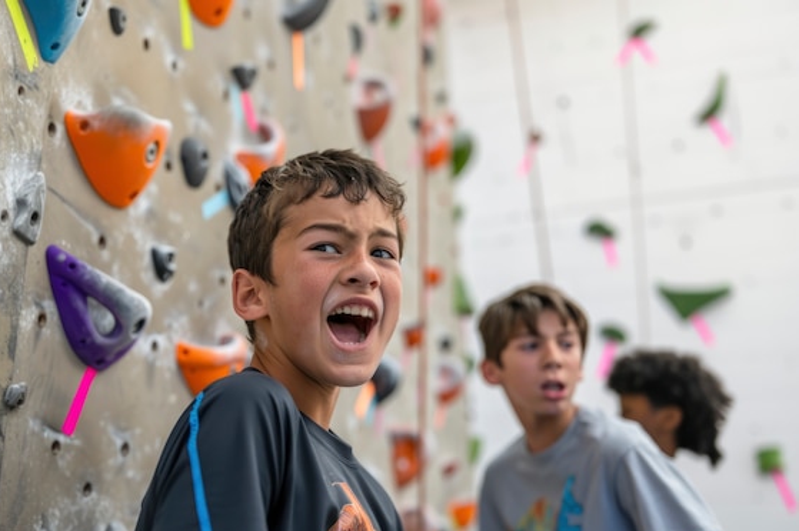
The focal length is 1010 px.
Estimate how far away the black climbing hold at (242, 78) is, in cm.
163.3
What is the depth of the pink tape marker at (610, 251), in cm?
359.2
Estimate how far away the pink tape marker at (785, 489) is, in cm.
323.6
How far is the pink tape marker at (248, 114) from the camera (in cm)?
168.1
